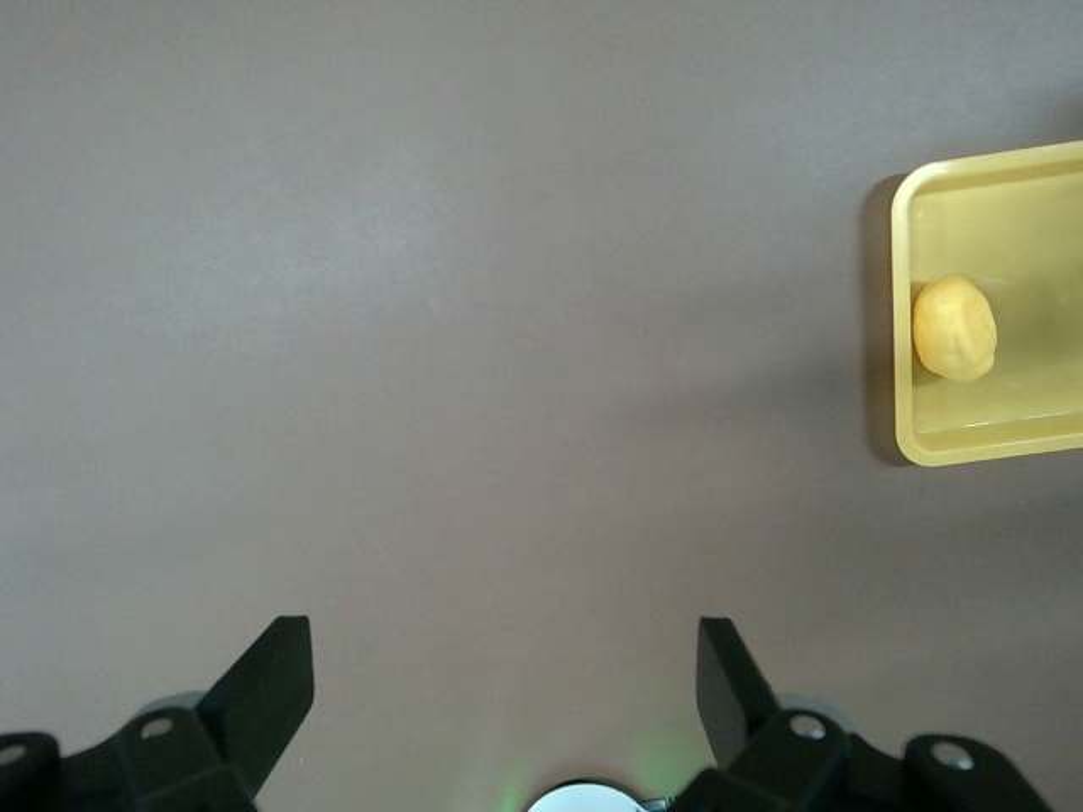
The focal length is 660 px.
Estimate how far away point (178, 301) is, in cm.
59.0
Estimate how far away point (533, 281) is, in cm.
57.8
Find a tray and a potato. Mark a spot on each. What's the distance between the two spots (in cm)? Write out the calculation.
Tray: pixel (990, 445), depth: about 58.6 cm
Potato: pixel (955, 329), depth: about 53.1 cm
Offset across the image: about 11.9 cm
Depth offset = 58.6 - 53.1 = 5.5 cm
Total distance = sqrt(offset across the image^2 + depth offset^2) = sqrt(11.9^2 + 5.5^2) = 13.1 cm
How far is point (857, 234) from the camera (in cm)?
56.3
